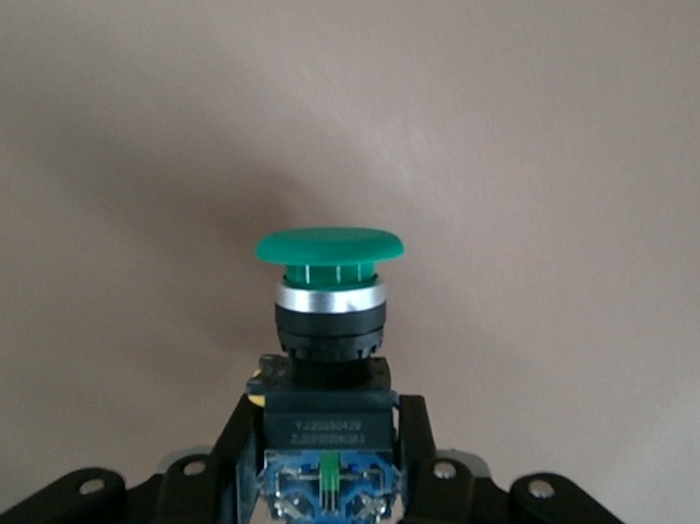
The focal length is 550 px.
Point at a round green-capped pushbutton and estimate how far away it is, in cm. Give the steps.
Position in the image: (330, 260)
Opposite edges: (260, 259), (391, 259)
Size in pixels = 391 - 260 = 131 px
True size: about 3.5 cm
Depth = focal length * true size / size in pixels = 550 * 3.5 / 131 = 14.7 cm
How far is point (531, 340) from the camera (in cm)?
27.3
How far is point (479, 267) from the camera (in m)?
0.264
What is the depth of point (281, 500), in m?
0.144
